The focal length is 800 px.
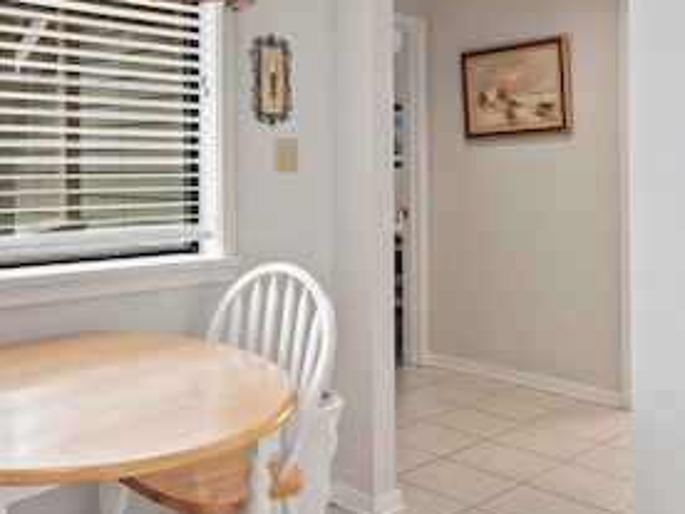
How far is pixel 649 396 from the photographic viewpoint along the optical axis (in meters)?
2.25

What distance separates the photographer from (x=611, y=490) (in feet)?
10.7

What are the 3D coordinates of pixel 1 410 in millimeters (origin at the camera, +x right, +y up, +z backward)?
(-657, -298, -1461)

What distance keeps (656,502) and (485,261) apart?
2.55 m

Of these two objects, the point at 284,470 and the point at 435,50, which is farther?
the point at 435,50

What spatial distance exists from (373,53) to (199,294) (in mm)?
1017

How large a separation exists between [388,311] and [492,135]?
6.75 feet

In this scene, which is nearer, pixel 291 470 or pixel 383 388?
pixel 291 470

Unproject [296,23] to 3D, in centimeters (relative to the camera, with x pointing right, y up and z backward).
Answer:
(-16, 80, -272)

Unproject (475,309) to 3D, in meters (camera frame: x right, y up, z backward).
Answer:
(0.73, -0.29, -4.82)

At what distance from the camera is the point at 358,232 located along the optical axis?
282cm

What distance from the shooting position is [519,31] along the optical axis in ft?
14.6

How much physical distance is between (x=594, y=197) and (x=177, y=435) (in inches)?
132

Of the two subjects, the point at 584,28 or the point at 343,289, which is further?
the point at 584,28

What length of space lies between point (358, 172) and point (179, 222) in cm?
66

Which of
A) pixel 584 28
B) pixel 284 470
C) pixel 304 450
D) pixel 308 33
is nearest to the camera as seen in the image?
pixel 284 470

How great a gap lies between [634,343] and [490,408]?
2.02m

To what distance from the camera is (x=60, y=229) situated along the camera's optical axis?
2172 mm

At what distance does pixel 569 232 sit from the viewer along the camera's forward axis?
14.4 ft

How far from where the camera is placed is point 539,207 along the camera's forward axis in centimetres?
449

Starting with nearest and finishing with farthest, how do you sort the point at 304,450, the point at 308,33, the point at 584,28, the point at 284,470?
the point at 284,470
the point at 304,450
the point at 308,33
the point at 584,28

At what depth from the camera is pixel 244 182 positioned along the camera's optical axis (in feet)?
8.49

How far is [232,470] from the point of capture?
1941 mm
